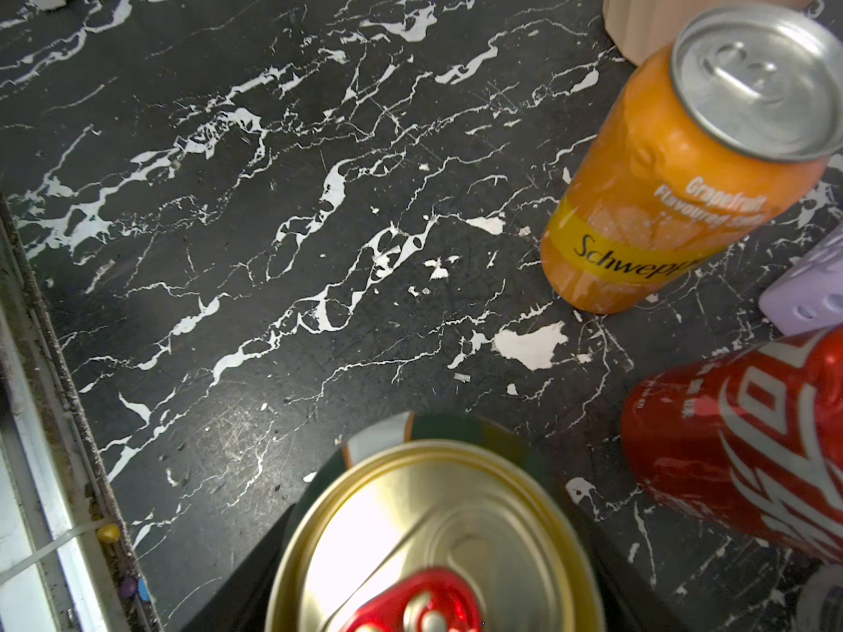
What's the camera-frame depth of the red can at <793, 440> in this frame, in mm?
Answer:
The red can at <793, 440> lies at roughly 96 millimeters from the camera.
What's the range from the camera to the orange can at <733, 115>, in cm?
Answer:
The orange can at <733, 115> lies at roughly 10.1 centimeters from the camera.
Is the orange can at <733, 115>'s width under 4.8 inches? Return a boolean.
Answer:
True
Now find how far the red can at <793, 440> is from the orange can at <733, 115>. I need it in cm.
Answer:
Going straight from the orange can at <733, 115> to the red can at <793, 440> covers 8.6 centimeters.
